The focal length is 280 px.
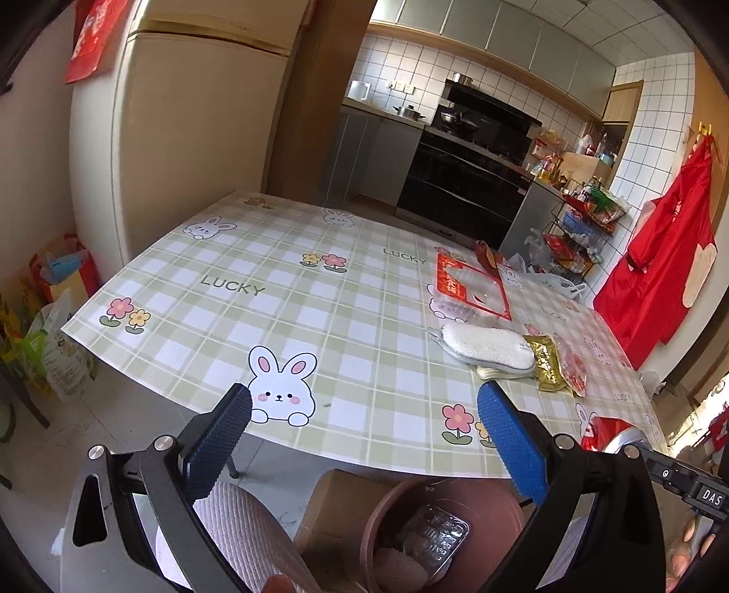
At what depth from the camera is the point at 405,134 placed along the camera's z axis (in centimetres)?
181.4

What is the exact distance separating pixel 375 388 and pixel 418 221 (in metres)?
2.072

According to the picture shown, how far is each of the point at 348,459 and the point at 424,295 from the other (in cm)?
31.3

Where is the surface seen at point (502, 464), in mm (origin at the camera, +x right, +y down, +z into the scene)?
(158, 181, 249)

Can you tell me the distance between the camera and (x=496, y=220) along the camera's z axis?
77.97 inches

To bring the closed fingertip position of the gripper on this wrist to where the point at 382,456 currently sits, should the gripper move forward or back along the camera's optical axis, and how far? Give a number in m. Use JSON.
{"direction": "forward", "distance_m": 0.105}

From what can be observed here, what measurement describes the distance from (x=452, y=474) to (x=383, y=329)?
207 mm

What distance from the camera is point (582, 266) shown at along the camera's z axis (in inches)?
53.22

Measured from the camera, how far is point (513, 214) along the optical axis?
1901 mm

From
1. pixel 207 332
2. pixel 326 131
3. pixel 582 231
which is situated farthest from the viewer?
pixel 582 231

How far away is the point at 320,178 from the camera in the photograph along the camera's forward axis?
1047 mm

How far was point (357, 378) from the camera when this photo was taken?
302 millimetres

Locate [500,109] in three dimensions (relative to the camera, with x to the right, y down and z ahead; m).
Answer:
(1.196, -1.686, 1.789)

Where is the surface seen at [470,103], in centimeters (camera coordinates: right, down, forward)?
(93.7, -173.0, 185.0)

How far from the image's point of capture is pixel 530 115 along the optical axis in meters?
1.792

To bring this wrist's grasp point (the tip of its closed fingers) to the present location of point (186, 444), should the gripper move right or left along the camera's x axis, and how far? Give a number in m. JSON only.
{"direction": "left", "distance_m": 0.053}

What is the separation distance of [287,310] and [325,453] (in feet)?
0.624

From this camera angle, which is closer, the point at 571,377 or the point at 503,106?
the point at 571,377

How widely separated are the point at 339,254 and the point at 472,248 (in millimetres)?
1943

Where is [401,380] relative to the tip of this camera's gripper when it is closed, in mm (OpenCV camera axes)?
(46, 54, 185)

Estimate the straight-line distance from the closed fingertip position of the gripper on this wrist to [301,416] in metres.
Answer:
0.150

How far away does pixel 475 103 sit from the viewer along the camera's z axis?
183.1cm

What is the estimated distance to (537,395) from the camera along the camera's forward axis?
0.350 m

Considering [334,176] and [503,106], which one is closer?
[334,176]

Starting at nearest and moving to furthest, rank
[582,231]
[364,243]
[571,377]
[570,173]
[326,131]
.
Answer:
[571,377] → [364,243] → [326,131] → [582,231] → [570,173]

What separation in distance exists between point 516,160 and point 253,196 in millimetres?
2372

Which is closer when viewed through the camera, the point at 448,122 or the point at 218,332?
the point at 218,332
